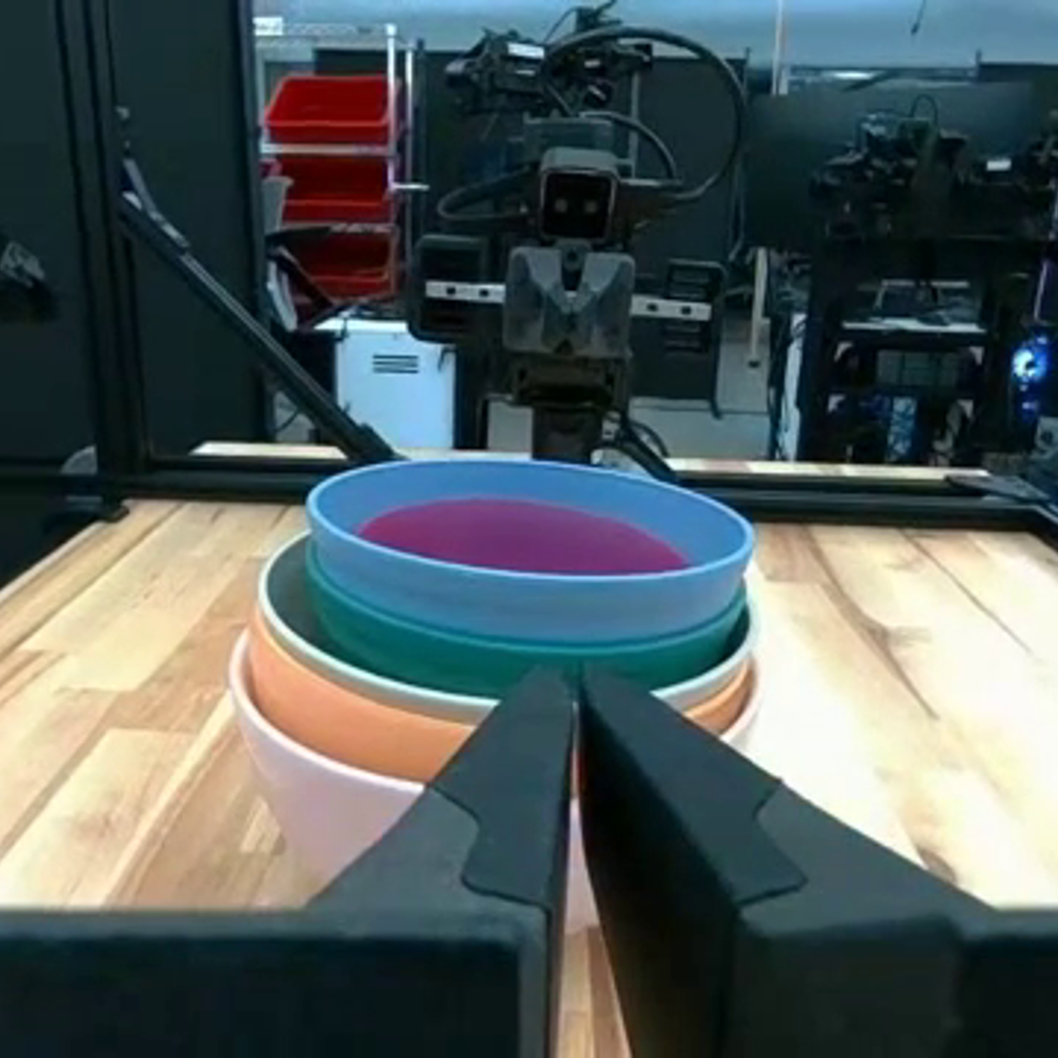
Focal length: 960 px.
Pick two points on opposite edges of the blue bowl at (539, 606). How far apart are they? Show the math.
True size ~ 13.1 cm
Opposite edges: (314, 539), (748, 563)
Apparent size = sqrt((748 - 314)**2 + (563 - 539)**2) = 435 px
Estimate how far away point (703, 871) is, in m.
0.064
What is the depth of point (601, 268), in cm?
53.6
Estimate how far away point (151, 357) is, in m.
1.500
